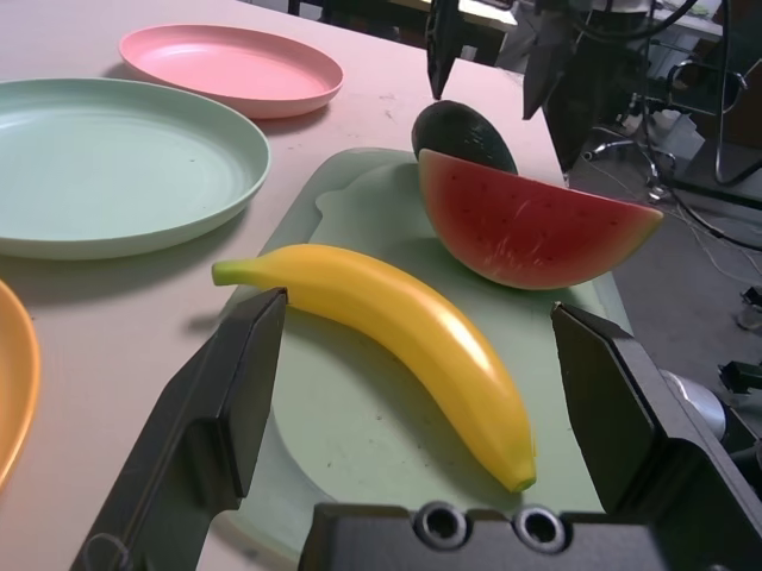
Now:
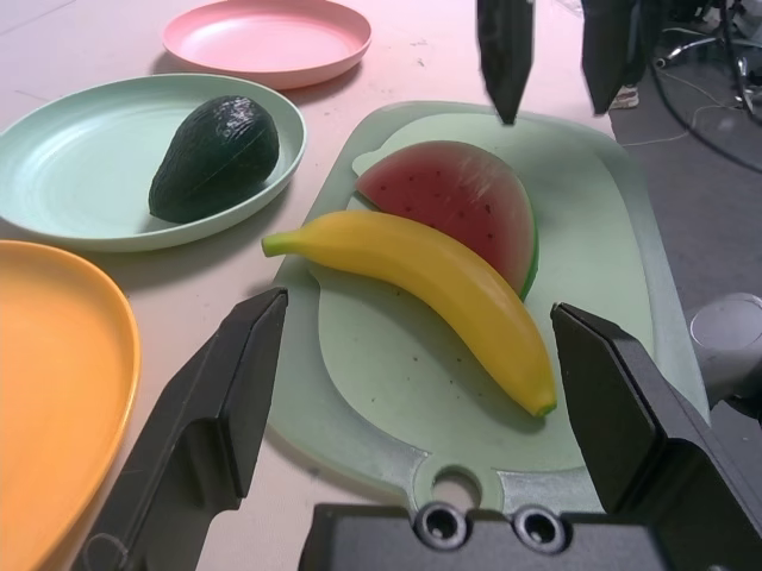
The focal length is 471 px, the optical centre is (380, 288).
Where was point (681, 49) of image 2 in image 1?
[605, 146]
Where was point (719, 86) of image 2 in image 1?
[636, 182]
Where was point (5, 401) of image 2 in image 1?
out of view
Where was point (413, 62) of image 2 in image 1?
[381, 113]
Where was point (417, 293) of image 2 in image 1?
[384, 342]
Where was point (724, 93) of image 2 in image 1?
[640, 189]
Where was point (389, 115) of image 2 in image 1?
[357, 158]
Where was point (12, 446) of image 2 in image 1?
out of view
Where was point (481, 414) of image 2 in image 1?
[452, 487]
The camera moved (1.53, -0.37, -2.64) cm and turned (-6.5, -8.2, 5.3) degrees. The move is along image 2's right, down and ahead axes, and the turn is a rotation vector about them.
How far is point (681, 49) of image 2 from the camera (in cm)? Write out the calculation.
Same point in image 1: (605, 146)
Lens distortion: small
Without the rotation = (605, 146) rotated by (6.5, 8.2, -5.3) degrees = (689, 43)
Disparity in x = 689 - 681 = 8 px, too small to triangulate
Estimated depth: about 253.2 cm
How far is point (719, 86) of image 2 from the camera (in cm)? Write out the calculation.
Same point in image 1: (636, 182)
Lens distortion: small
Without the rotation = (636, 182) rotated by (6.5, 8.2, -5.3) degrees = (728, 81)
Disparity in x = 728 - 719 = 9 px, too small to triangulate
Estimated depth: about 233.3 cm
